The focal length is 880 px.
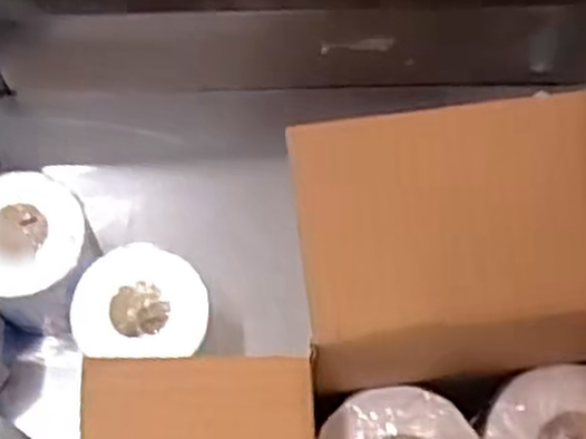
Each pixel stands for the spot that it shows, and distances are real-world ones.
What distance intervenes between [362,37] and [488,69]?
0.463ft

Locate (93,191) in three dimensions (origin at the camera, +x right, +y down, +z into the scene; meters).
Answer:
(-0.171, -0.024, 0.754)

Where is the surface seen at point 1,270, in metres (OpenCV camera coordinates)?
(-0.214, 0.037, 0.642)

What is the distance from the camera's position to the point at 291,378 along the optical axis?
1.293 feet

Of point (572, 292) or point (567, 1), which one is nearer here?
point (572, 292)

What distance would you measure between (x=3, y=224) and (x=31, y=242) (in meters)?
0.026

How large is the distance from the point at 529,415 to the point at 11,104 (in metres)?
0.555

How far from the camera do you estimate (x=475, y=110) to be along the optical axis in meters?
0.409

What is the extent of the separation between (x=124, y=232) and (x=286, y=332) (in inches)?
6.49

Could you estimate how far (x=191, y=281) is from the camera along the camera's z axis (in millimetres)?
645

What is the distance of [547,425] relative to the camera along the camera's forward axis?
1.614 feet

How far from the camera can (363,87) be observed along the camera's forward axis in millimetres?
838

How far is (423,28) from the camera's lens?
0.751 meters

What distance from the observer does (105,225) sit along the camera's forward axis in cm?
75.9

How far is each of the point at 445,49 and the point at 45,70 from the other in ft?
1.188

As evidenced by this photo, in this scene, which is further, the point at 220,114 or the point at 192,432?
the point at 220,114

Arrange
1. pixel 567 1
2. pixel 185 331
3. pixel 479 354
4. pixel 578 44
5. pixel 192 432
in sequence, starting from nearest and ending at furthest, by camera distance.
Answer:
pixel 192 432 < pixel 479 354 < pixel 185 331 < pixel 567 1 < pixel 578 44

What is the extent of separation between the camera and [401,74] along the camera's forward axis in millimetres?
824

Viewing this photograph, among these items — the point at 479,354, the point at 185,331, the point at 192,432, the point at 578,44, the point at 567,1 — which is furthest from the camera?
the point at 578,44

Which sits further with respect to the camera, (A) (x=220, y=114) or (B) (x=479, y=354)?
(A) (x=220, y=114)

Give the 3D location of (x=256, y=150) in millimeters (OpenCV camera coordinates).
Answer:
(-34, -64, 834)

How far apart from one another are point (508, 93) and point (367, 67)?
14.9 cm

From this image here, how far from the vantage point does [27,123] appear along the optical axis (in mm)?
821
